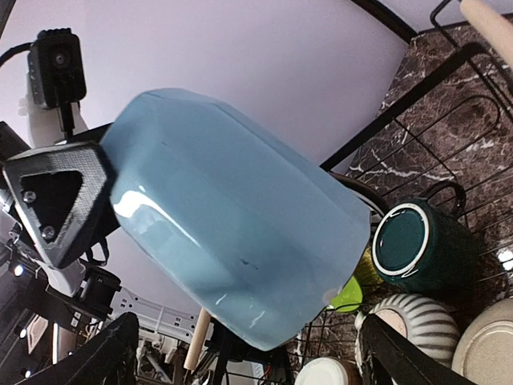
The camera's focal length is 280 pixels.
the mug at (425, 253) z-depth = 0.19 m
the light blue cup - width = 0.07 m
the mug at (425, 253) to the light blue cup at (255, 232) dist = 0.18 m
the light blue cup camera range = 0.08 m
